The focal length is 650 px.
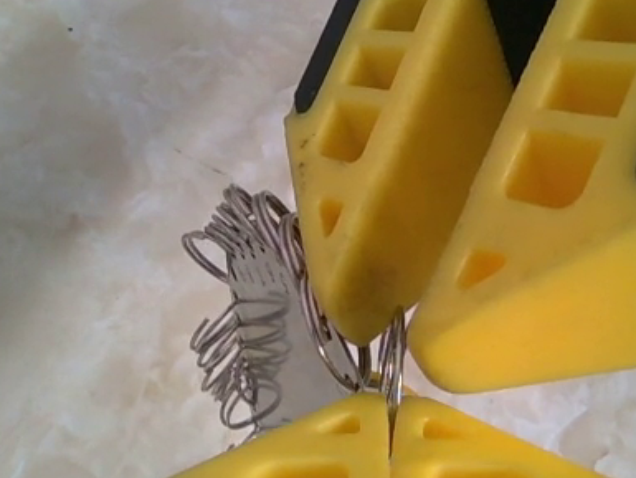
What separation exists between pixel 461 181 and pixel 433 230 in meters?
0.011

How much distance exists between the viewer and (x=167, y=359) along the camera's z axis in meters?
0.306

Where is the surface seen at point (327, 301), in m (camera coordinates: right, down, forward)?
(0.002, 0.009, 0.097)

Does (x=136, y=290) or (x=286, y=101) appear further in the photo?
(x=286, y=101)

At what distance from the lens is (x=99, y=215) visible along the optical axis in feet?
1.097

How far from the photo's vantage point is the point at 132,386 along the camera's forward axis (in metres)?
0.296

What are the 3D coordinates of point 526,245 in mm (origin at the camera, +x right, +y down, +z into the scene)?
(25, 1, 77)

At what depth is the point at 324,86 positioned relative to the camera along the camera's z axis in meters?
0.112

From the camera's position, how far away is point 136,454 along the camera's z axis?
282 mm

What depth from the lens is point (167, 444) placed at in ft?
0.943

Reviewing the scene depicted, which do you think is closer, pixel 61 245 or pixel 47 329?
pixel 47 329

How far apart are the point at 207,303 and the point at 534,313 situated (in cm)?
26.2

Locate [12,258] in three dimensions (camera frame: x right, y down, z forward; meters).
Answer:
(-0.138, 0.008, 0.311)

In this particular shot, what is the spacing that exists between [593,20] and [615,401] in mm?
337

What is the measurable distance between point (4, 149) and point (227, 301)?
13.6 cm

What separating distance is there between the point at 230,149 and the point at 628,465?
11.15 inches

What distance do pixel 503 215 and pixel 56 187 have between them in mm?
299

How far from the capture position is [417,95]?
3.94 inches

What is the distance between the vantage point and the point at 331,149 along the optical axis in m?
0.109

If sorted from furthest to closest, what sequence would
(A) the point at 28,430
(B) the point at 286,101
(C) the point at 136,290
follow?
(B) the point at 286,101 → (C) the point at 136,290 → (A) the point at 28,430

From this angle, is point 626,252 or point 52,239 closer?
point 626,252

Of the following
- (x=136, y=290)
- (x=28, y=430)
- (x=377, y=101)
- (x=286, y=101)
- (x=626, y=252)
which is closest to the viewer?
(x=626, y=252)

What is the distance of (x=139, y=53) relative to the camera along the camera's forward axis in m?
0.401
